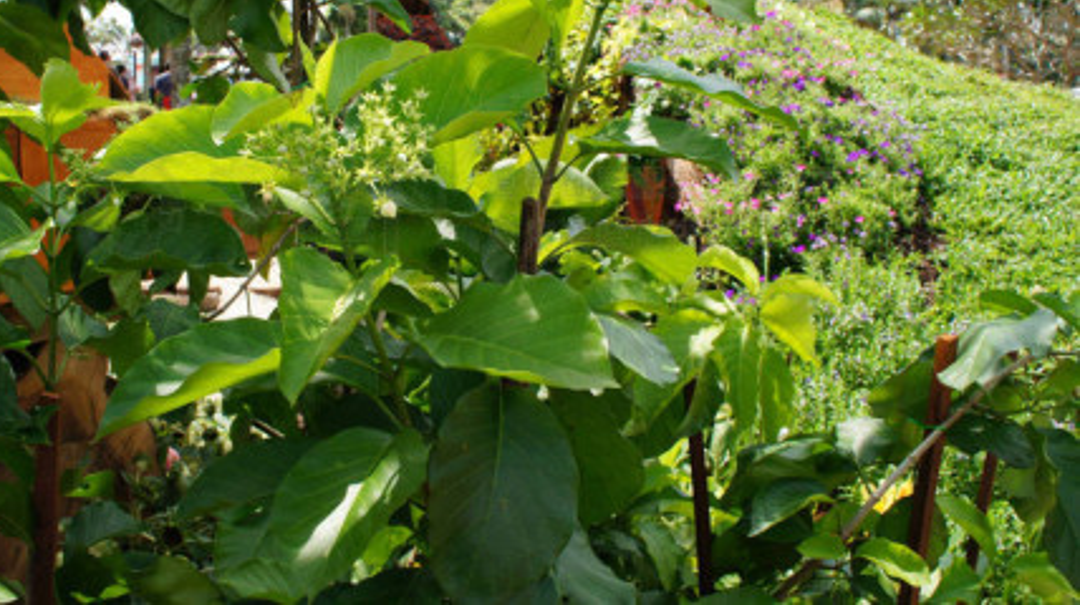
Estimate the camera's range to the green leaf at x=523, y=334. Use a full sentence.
The green leaf at x=523, y=334 has a depth from the camera of 122.0 cm.
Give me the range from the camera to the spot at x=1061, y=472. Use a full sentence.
The range from the camera to the spot at x=1061, y=472 is 145.8 cm.
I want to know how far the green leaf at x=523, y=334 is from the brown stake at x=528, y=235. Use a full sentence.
The segment joining the green leaf at x=523, y=334 and the brown stake at x=528, y=235 has a length of 16.9 cm.
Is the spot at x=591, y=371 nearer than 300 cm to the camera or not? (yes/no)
yes
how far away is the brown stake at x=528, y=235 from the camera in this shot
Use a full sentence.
The camera sees the brown stake at x=528, y=235 at a depth of 135.0 cm.
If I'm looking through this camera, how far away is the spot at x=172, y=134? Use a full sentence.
Along the camera's viewing axis, the spot at x=172, y=134 is 134.6 cm out.
